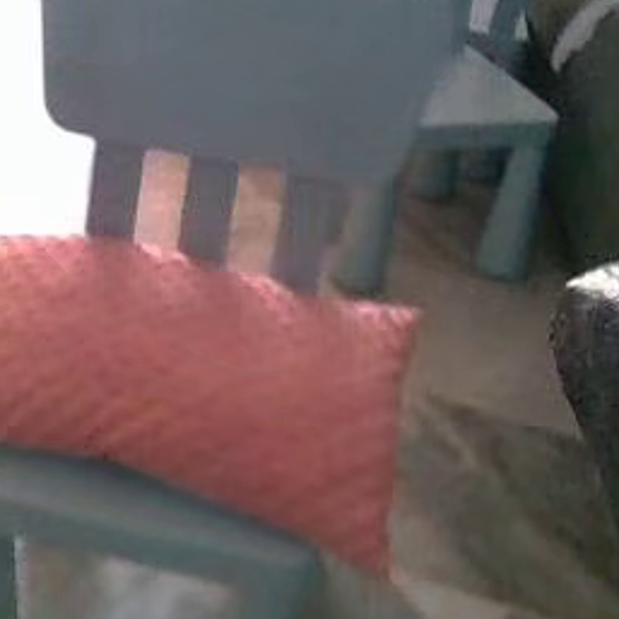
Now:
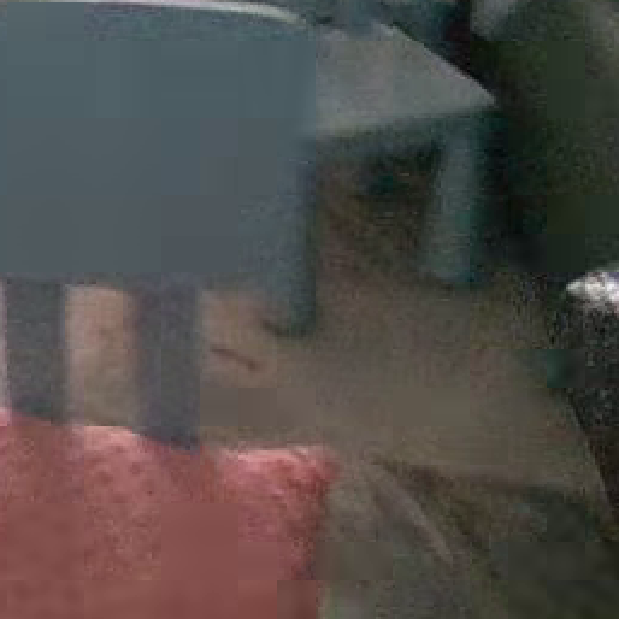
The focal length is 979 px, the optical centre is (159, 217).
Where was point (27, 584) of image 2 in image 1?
[205, 350]
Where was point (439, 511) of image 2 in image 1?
[473, 439]
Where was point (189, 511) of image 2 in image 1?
[317, 328]
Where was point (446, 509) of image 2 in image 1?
[479, 438]
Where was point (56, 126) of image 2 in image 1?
[260, 44]
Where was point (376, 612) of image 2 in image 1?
[415, 501]
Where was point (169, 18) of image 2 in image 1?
out of view
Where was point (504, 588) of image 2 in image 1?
[521, 499]
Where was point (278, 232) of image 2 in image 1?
[406, 142]
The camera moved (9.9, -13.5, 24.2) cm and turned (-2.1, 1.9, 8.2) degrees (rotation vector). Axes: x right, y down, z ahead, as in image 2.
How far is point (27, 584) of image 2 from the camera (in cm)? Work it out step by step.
Match in image 1: (205, 350)
Lens distortion: small
With the camera's turn undone = (205, 350) rotated by (2.1, -1.9, -8.2) degrees = (188, 308)
Parallax in y = 308 - 584 = -276 px
Pixels from centre = 308 - 217 = 91 px
Depth = (focal length × move down - pixels from centre × move ahead) / parallax = (979 × (-13.5) - 91 × 24.2) / (-276) = (-13216.5 - 2202.2) / (-276) = -15418.7 / (-276) = 55.9 cm
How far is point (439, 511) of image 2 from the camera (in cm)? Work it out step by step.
Match in image 1: (473, 439)
Lens distortion: small
With the camera's turn undone = (473, 439) rotated by (2.1, -1.9, -8.2) degrees = (461, 356)
Parallax in y = 356 - 511 = -155 px
Pixels from centre = 356 - 217 = 139 px
Depth = (focal length × move down - pixels from centre × move ahead) / parallax = (979 × (-13.5) - 139 × 24.2) / (-155) = (-13216.5 - 3363.8) / (-155) = -16580.3 / (-155) = 107.0 cm
